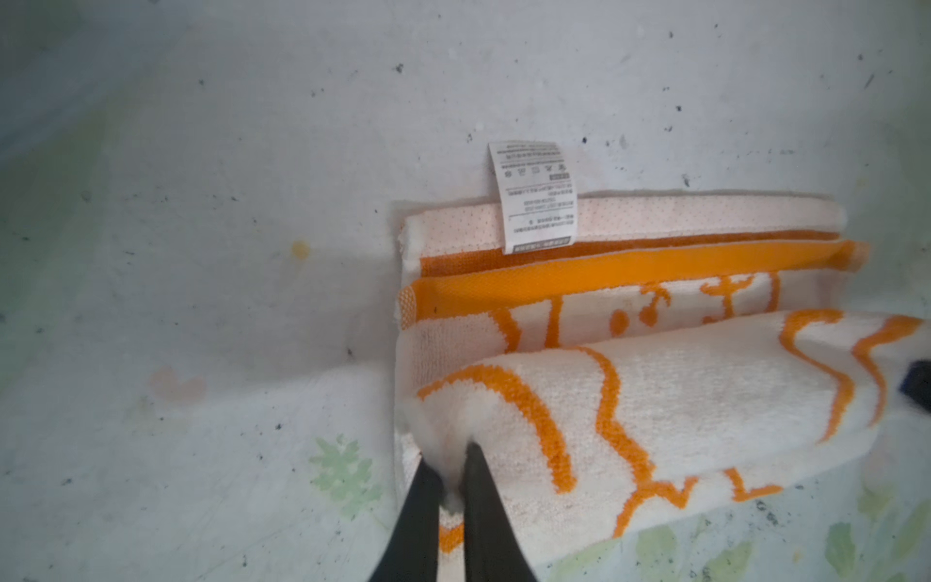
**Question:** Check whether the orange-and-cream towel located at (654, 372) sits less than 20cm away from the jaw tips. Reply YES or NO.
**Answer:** YES

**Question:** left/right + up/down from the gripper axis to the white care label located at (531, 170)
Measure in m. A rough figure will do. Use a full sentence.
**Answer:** The in-plane displacement from the gripper axis to the white care label located at (531, 170) amounts to 0.03m right and 0.07m up.

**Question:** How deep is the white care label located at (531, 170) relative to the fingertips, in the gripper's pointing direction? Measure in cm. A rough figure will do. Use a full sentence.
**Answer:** Measured along the approach axis, the fingertips are short of the white care label located at (531, 170) by 7cm.

